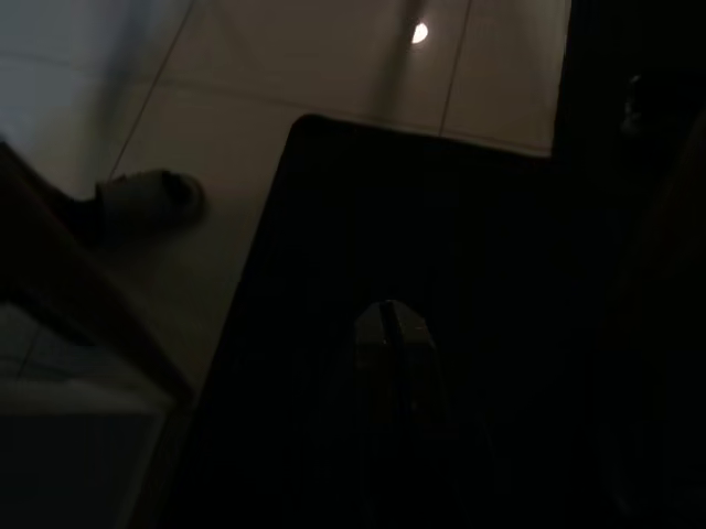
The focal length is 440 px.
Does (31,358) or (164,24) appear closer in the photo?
(31,358)

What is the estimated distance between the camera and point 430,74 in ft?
3.103

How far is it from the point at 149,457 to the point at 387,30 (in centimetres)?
96.9

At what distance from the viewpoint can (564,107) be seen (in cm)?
87.7

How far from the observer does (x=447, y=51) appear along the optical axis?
0.964m

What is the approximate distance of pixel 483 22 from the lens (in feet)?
3.238

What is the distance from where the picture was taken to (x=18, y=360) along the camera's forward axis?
2.648 feet

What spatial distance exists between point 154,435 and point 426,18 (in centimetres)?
100.7

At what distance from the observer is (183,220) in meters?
0.858

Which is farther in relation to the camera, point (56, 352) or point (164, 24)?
point (164, 24)

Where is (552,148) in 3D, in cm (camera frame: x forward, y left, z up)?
(86.9, -39.1, 23.2)

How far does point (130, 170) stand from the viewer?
89.9 centimetres

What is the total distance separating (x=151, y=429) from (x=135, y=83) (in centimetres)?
75.3

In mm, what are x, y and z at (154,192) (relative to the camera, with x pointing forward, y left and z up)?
(817, 378, 136)

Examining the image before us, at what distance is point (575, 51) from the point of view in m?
0.924

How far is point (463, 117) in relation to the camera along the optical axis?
90.8 cm

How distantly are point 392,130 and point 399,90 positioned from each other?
0.372 feet

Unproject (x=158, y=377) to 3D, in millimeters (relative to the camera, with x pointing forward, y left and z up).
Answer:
(616, 281, -161)

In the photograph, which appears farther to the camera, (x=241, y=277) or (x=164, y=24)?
(x=164, y=24)

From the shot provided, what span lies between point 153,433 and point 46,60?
2.994ft

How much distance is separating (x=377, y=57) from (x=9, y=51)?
0.868m
